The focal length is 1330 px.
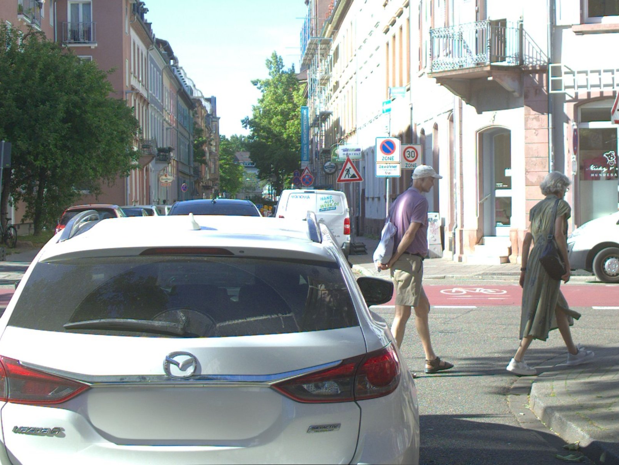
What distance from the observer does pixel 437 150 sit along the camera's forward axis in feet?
121

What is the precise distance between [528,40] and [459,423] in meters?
20.5

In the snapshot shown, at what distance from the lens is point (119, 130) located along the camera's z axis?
4210 cm

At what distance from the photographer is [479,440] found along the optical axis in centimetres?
866

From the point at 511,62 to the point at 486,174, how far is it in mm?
2642

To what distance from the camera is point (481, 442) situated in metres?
8.60

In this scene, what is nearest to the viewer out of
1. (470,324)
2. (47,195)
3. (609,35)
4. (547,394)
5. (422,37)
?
(547,394)

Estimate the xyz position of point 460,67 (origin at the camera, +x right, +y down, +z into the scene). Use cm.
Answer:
(334, -362, 2937)

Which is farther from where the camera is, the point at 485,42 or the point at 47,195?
the point at 47,195

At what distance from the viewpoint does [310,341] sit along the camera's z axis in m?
4.59

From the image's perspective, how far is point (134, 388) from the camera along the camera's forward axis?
4.50 m

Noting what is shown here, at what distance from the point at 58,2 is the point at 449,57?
115 ft

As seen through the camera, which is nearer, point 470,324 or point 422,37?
point 470,324

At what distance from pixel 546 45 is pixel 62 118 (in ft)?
59.2

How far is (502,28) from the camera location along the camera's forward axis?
28.2 m

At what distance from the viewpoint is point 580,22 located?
1112 inches

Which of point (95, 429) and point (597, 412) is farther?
point (597, 412)

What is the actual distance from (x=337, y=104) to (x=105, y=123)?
3744 cm

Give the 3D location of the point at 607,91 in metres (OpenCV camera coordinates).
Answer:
(6.28, -2.95, 28.06)

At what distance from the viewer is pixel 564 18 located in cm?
2833

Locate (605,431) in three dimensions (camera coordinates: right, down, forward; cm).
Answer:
(185, 124, 834)

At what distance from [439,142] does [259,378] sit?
32.5 m

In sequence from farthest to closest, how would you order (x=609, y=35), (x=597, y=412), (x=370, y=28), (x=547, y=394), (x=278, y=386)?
(x=370, y=28)
(x=609, y=35)
(x=547, y=394)
(x=597, y=412)
(x=278, y=386)
